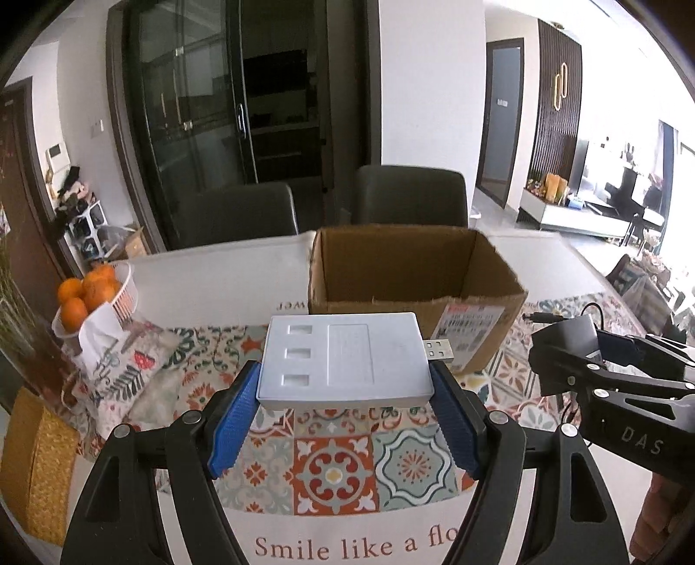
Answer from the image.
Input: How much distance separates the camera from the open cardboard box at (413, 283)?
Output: About 41.5 cm
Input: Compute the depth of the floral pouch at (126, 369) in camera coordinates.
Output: About 29.5 cm
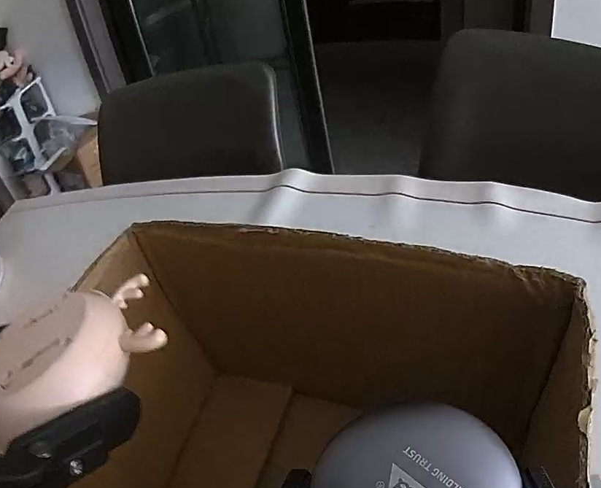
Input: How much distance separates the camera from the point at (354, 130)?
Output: About 210.4 cm
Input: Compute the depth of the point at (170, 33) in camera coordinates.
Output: About 152.8 cm
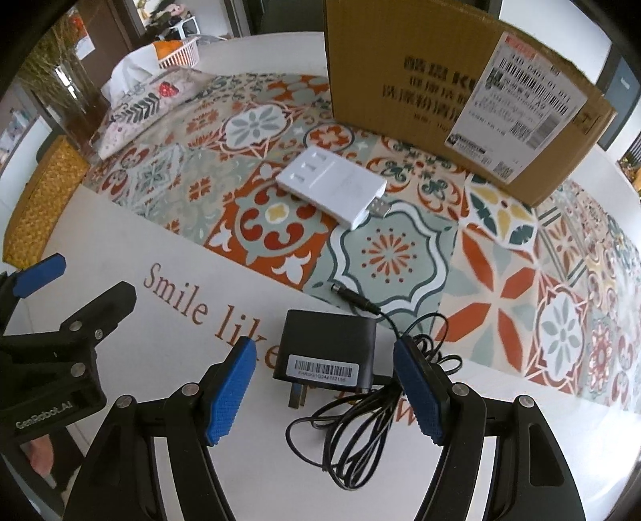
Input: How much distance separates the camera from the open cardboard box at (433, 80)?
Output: About 13.1 cm
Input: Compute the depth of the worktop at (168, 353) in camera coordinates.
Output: About 16.0 cm
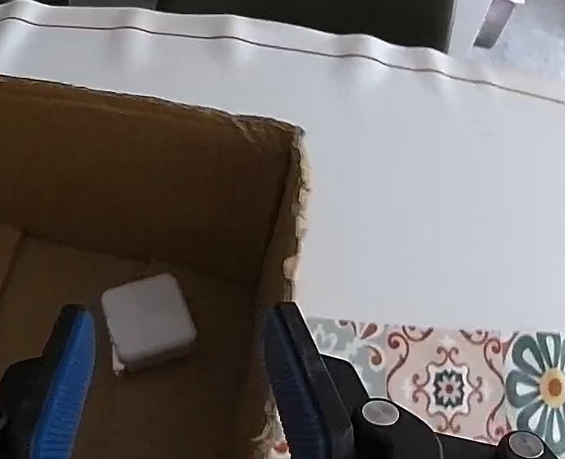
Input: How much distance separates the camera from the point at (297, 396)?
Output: About 9.2 cm
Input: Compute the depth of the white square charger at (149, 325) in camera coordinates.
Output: About 25.9 cm
